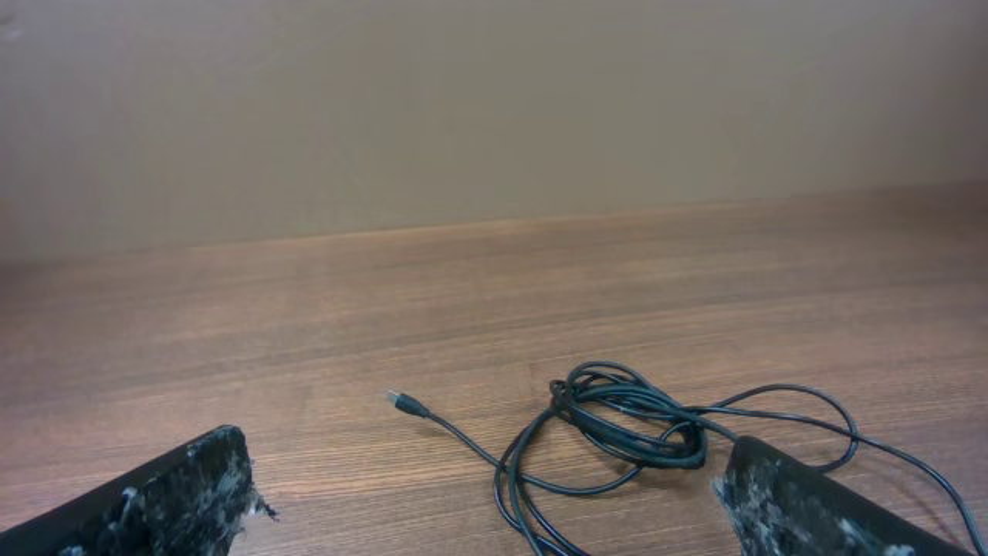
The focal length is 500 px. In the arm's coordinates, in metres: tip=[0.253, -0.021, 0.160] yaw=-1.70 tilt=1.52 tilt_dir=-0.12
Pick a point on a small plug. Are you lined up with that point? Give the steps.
Small plug: at (406, 403)
Where the gripper would land, going straight down: below the image
Error right in the image ≈ -0.067 m
Error up in the image ≈ 0.186 m
Image right, in the arm's axes = (cos(yaw), sin(yaw)) = (cos(-1.70), sin(-1.70)) = (-0.129, -0.992)
Image up, in the arm's axes = (-sin(yaw), cos(yaw)) = (0.992, -0.129)
Move = error right × image right + error up × image up = -0.067 × (-0.129, -0.992) + 0.186 × (0.992, -0.129) = (0.193, 0.042) m
New position = tip + move = (0.253, -0.021) + (0.193, 0.042) = (0.446, 0.021) m
Length of the move = √(0.193² + 0.042²) = 0.198 m
Lined up (within 0.02 m)? 0.198 ≥ 0.02, so no
